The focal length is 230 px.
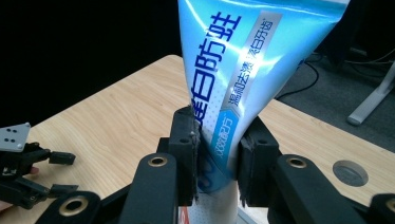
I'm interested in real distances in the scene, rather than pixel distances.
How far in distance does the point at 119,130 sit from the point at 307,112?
1209 millimetres

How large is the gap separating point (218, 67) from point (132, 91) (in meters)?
0.52

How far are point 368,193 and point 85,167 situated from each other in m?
0.47

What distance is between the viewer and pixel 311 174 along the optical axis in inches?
2.60

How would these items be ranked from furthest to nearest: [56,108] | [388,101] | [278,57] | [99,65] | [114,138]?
[388,101]
[99,65]
[56,108]
[114,138]
[278,57]

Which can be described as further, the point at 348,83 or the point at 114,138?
the point at 348,83

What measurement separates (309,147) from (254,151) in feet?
1.24

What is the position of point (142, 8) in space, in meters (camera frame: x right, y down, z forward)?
(-0.215, -0.398, 0.894)

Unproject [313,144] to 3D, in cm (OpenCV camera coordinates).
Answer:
(20.6, 5.8, 40.9)

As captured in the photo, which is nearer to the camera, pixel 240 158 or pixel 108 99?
pixel 240 158

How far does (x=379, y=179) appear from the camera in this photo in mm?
349

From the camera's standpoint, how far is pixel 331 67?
65.85 inches

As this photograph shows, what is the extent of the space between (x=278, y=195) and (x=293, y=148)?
0.37m

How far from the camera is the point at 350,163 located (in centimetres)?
37.7

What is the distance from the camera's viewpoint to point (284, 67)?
0.249 feet

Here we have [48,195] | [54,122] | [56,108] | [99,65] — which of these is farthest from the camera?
[99,65]

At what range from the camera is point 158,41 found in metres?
1.04

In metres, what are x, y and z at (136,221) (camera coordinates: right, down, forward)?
(-0.013, 0.024, 0.050)

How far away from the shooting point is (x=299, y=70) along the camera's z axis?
1.69 m

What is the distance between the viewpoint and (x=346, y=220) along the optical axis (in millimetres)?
50

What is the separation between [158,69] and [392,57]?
163.7 centimetres

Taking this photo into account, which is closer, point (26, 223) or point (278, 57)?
point (278, 57)

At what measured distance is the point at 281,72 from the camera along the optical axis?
0.250 ft
